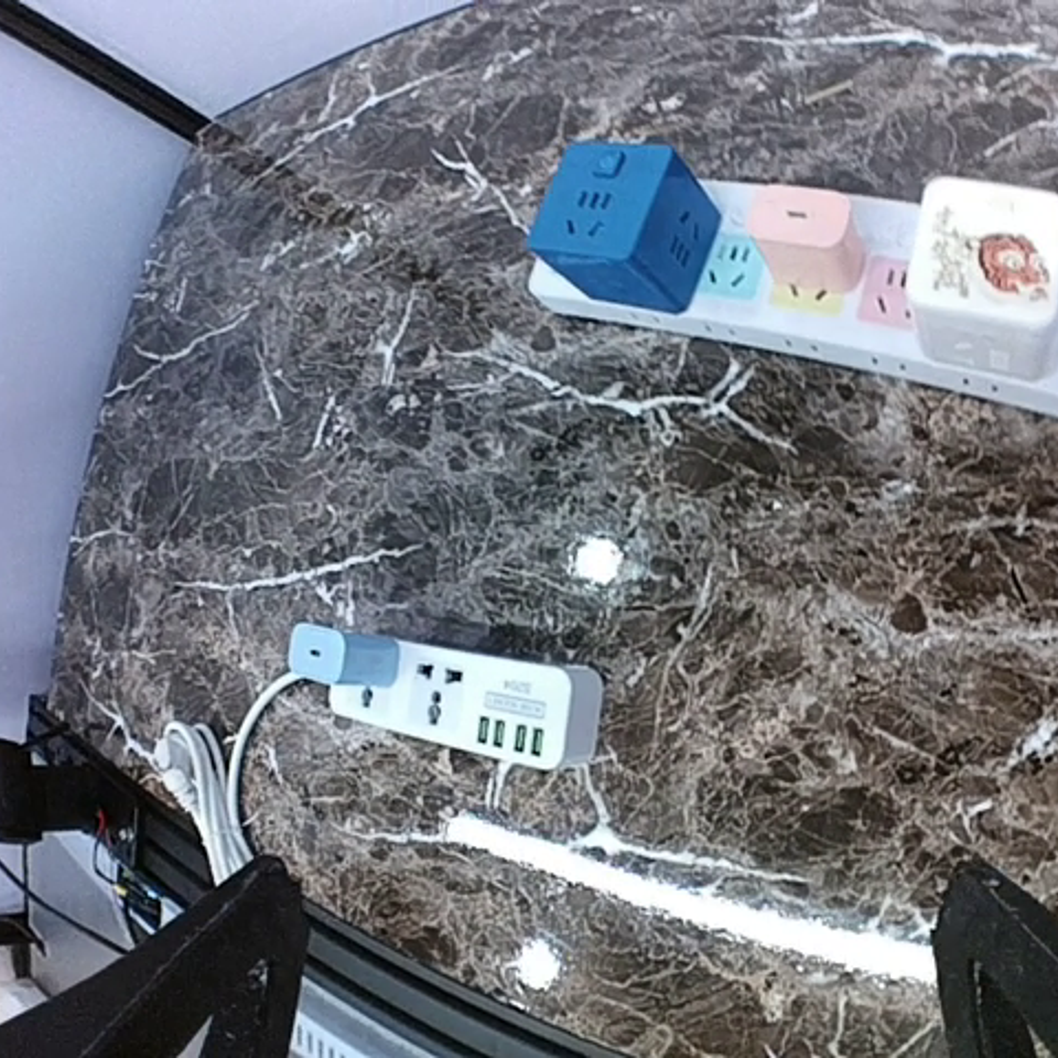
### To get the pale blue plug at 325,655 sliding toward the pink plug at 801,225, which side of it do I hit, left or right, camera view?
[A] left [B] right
[A]

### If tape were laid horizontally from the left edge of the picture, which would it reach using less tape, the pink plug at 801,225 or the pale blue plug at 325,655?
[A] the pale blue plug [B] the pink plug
[A]

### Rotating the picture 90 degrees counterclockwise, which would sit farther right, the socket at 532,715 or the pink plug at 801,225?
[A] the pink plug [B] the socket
[B]

